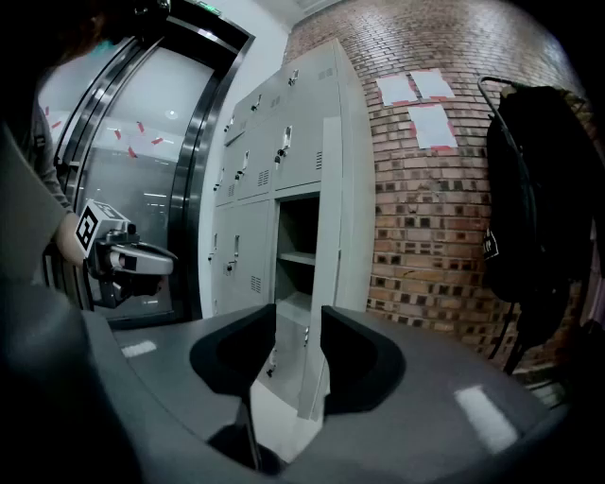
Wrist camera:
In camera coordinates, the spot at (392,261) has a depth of 62.3 cm.
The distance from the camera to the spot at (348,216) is 34.9 cm.
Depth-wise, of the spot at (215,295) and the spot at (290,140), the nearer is the spot at (290,140).
